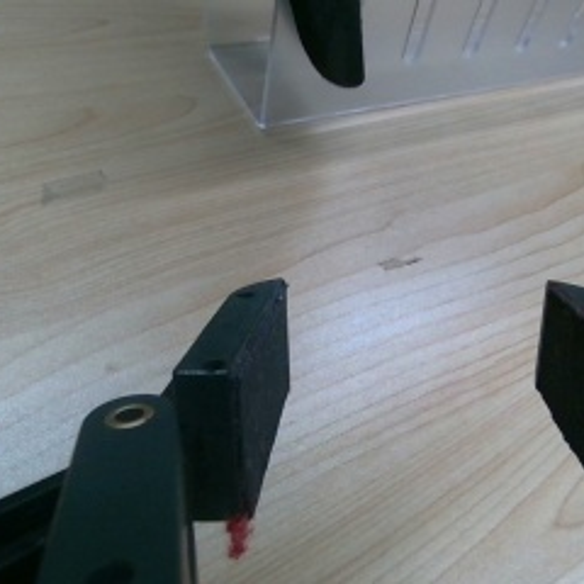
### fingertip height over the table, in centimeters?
6.9cm

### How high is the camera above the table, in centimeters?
16.1cm

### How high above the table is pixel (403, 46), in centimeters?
3.6cm

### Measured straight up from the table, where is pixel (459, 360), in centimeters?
0.0cm

